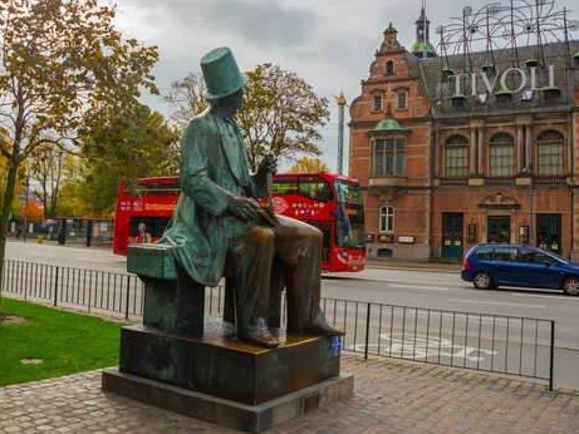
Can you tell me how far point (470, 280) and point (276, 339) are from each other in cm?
1594

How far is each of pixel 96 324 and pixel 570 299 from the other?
14.0m

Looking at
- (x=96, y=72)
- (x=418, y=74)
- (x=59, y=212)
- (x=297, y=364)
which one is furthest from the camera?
(x=59, y=212)

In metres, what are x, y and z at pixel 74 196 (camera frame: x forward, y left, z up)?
(62.11, 24.21, 2.35)

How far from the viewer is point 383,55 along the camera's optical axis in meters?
40.0

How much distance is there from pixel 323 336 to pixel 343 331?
0.24 metres

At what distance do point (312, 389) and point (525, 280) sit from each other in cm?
1566

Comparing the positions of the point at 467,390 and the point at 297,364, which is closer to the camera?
the point at 297,364

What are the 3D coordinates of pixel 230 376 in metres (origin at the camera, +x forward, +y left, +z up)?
(4.66, 0.50, -1.35)

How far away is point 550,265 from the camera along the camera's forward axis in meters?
18.4

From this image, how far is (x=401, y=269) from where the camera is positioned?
30.1 metres

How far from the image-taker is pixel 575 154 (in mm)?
33553

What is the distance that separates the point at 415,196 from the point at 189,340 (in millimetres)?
34315

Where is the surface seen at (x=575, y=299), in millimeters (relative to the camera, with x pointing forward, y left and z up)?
(16717, -8708, -2499)

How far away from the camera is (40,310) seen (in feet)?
34.4

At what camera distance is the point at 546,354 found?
8.74m

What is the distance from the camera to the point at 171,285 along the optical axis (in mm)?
5171

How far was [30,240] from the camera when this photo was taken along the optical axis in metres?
53.2

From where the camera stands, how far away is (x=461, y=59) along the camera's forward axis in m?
41.3

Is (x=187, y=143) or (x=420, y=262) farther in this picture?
(x=420, y=262)

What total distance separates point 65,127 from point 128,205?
54.0 ft

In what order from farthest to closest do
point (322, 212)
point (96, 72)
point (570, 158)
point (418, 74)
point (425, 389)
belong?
point (418, 74) → point (570, 158) → point (322, 212) → point (96, 72) → point (425, 389)

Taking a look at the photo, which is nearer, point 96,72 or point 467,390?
point 467,390
